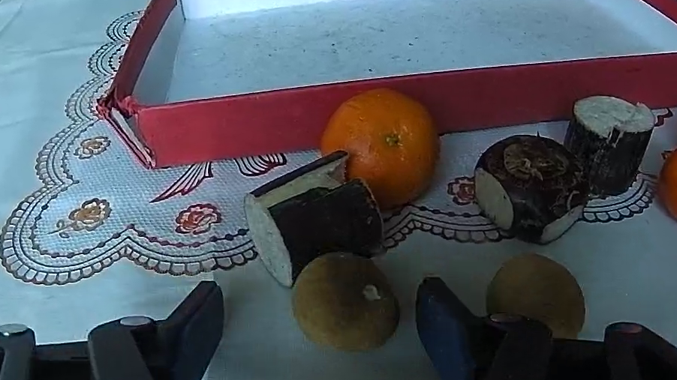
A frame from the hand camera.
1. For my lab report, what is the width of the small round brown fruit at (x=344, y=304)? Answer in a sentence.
Measured across, the small round brown fruit at (x=344, y=304) comes to 28mm.
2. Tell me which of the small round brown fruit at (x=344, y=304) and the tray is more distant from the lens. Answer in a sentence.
When the small round brown fruit at (x=344, y=304) and the tray are compared by camera distance, the farther is the tray.
